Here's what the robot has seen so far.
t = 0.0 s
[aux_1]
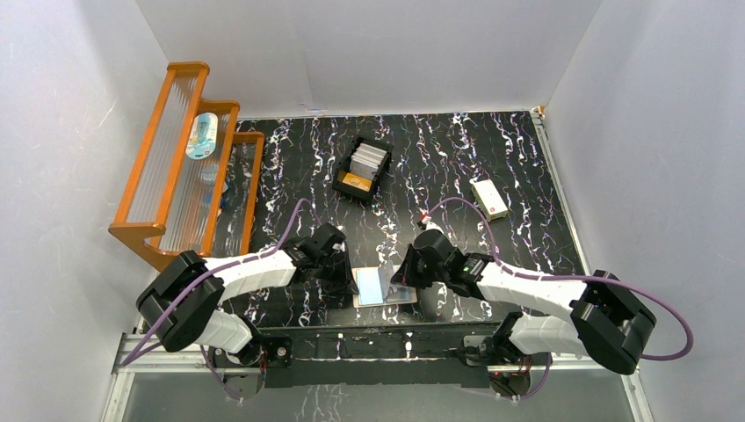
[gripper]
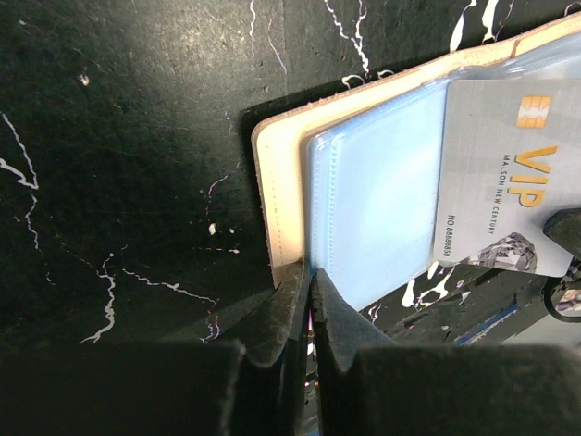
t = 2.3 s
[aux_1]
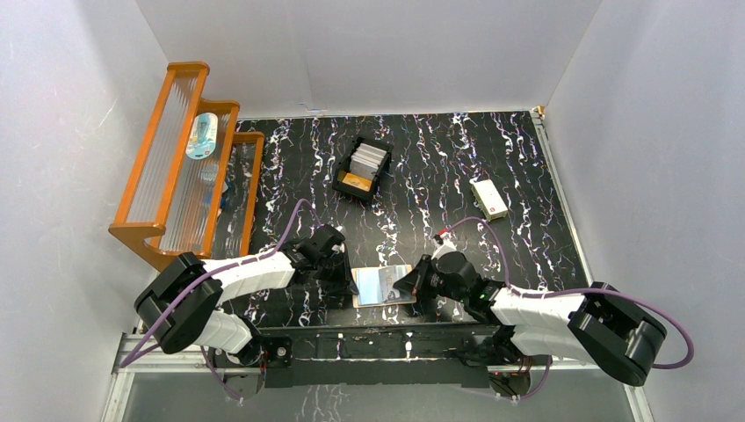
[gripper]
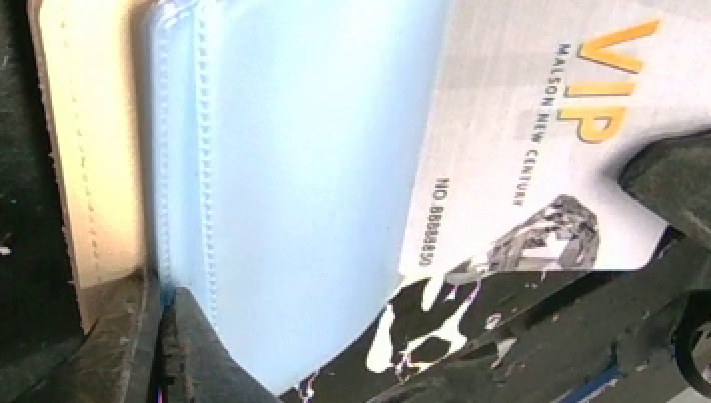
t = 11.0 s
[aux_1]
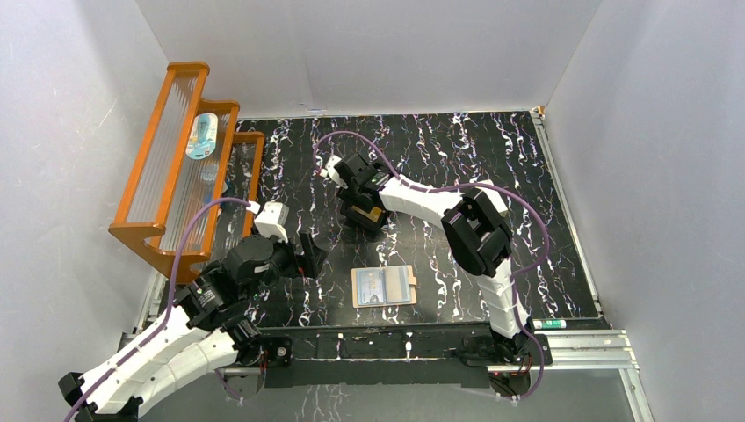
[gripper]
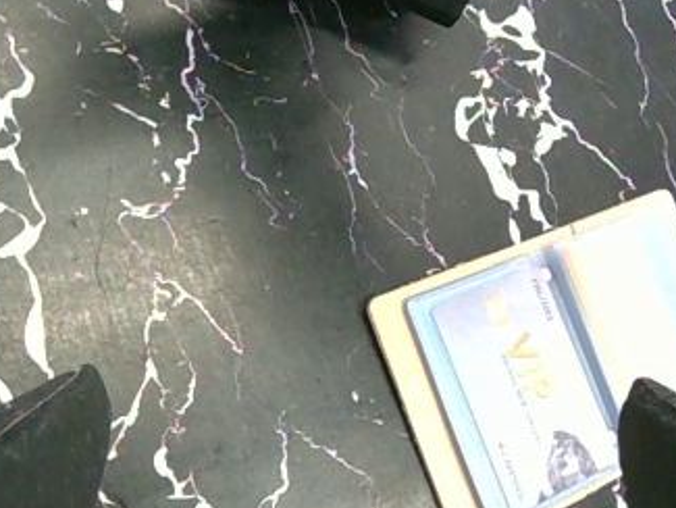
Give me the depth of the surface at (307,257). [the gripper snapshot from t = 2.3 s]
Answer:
15.7 cm
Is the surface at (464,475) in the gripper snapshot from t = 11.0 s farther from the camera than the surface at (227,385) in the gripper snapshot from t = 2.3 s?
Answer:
Yes
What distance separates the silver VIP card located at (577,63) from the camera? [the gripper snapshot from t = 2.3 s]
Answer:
16.2 cm
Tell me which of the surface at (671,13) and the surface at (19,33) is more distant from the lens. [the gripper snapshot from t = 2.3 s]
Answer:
The surface at (671,13)
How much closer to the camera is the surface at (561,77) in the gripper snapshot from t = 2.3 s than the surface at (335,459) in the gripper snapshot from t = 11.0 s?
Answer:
16.7 cm
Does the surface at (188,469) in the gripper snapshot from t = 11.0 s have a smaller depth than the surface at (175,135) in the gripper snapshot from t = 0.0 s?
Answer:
No
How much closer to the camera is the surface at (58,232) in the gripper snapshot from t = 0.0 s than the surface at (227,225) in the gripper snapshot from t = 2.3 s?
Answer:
3.6 cm
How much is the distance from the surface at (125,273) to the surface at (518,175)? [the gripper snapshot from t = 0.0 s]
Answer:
13.4 cm
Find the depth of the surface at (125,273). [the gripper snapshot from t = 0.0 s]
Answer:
11.6 cm
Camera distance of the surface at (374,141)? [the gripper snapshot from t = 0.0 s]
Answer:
12.0 cm
